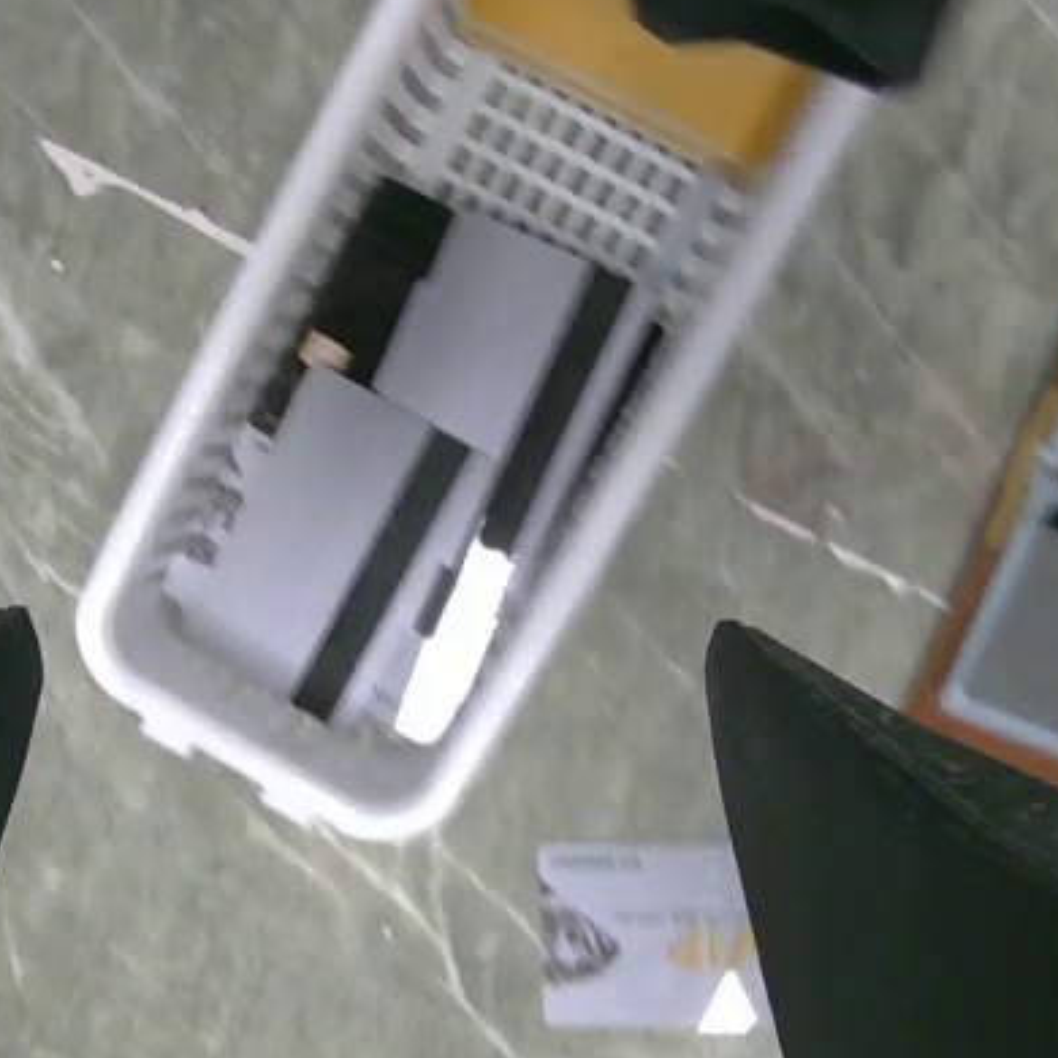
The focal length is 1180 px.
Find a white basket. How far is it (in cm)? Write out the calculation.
Location: (440, 118)
Edge pixels: (253, 247), (658, 472)
Apparent size = sqrt((658 - 253)^2 + (472 - 247)^2) = 463 px
Actual size: about 11.0 cm
Depth = focal length * actual size / apparent size = 1180 * 11.0 / 463 = 28.0 cm
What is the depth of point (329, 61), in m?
0.312
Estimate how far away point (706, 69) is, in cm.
28.3
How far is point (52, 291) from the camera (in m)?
0.328
